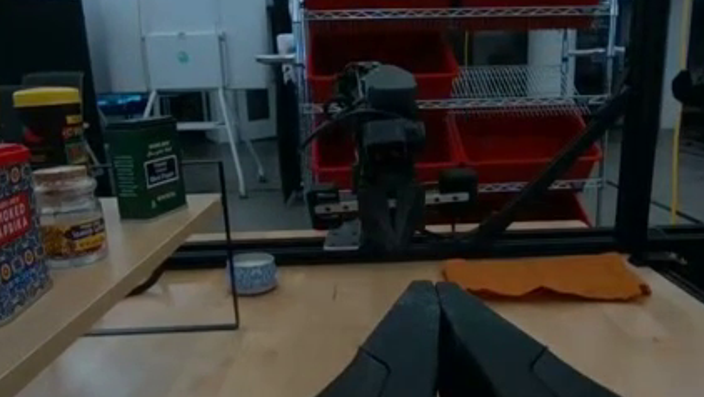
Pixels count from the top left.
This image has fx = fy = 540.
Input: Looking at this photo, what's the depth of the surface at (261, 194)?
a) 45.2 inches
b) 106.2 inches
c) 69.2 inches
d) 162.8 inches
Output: d
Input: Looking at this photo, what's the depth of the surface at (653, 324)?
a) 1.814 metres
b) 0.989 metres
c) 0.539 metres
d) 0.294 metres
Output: c
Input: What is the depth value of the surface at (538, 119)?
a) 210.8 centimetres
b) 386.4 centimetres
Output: a
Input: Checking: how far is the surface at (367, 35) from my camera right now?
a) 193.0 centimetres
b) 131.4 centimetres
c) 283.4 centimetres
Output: a
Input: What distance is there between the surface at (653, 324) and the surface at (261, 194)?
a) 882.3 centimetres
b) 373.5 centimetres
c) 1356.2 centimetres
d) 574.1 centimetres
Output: b
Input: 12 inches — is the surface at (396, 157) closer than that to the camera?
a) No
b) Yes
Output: a
